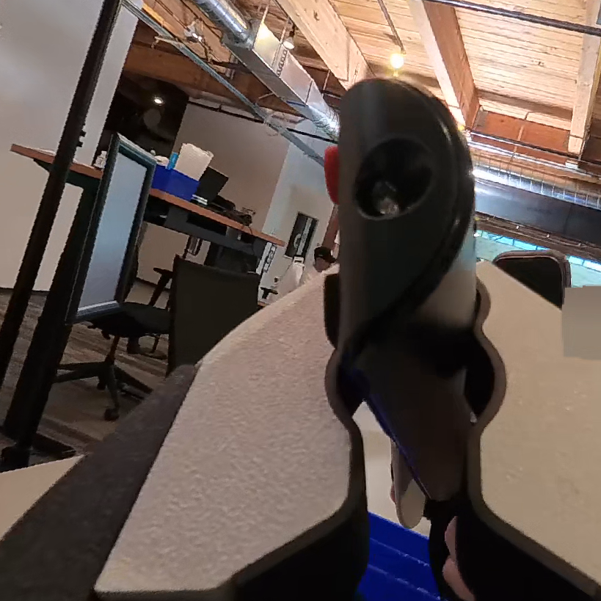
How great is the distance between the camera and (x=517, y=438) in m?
0.077

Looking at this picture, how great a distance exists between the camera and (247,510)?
0.074 m

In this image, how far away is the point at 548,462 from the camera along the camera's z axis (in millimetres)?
73

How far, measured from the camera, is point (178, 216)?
273.5 centimetres

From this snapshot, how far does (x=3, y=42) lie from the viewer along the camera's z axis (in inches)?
204.81

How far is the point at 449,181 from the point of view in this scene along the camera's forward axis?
0.079 metres

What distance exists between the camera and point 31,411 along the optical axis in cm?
115.8
